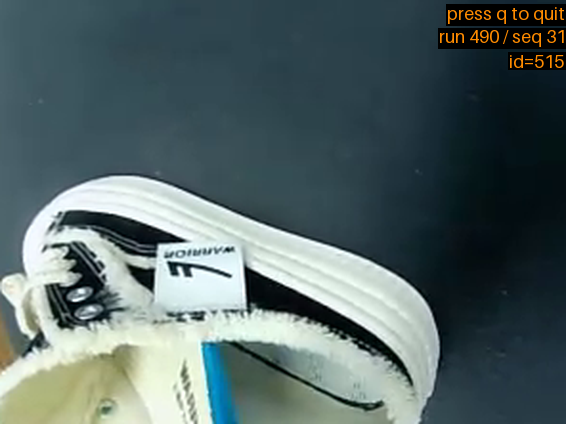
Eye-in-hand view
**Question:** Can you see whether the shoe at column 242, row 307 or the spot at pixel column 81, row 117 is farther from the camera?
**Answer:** spot at pixel column 81, row 117

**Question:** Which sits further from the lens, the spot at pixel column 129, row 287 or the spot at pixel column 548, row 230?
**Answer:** spot at pixel column 129, row 287

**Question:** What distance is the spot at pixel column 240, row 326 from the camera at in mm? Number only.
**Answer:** 129

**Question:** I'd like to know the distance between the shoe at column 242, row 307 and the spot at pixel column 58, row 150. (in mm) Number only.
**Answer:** 206

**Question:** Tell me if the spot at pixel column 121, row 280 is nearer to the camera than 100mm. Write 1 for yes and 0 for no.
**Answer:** 0

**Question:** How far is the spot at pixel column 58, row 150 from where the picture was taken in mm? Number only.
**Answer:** 258

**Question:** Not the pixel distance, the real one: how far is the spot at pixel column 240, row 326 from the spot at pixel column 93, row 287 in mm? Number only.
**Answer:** 69

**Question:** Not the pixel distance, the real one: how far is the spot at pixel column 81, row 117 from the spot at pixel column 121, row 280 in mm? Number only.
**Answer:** 139

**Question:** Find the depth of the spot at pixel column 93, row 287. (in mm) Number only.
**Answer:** 151

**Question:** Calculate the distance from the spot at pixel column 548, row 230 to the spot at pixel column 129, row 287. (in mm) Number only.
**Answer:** 161

